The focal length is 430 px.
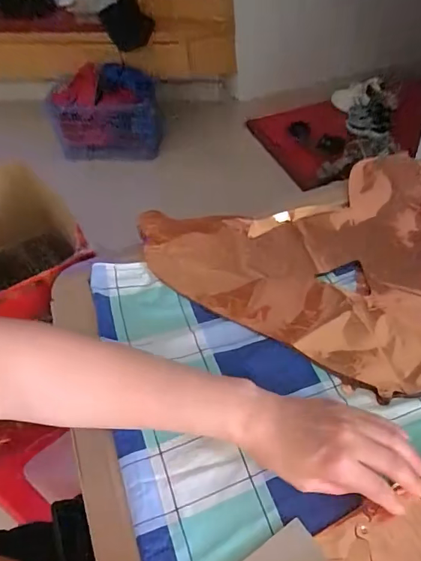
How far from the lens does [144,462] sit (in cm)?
36.6

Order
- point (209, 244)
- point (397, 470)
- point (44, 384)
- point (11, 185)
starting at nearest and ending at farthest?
point (397, 470) → point (44, 384) → point (209, 244) → point (11, 185)

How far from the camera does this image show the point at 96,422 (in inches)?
13.28

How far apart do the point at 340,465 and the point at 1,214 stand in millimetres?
698

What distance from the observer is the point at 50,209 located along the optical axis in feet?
2.490

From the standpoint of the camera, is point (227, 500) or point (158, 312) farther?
point (158, 312)

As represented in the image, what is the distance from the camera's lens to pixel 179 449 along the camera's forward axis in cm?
37.2

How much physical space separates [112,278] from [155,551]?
324 mm

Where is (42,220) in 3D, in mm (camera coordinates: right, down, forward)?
(-262, -82, 772)

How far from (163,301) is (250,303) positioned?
104mm

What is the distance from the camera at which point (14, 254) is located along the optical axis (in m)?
0.809

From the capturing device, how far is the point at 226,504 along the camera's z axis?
0.330 meters

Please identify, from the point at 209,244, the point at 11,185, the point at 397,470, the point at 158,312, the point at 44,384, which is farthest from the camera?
the point at 11,185

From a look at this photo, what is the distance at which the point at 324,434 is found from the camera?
286 mm

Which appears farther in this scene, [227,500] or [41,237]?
[41,237]

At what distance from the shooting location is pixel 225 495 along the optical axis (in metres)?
0.334

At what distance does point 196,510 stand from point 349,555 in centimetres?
13.0

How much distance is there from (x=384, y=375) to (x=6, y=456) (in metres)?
0.631

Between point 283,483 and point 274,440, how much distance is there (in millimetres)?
66

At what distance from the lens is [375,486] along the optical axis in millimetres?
279

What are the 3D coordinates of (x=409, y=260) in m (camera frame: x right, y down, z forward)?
(0.243, -0.022, 0.511)

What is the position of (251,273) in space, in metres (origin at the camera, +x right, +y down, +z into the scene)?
(0.052, -0.004, 0.526)

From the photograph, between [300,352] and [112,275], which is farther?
[112,275]
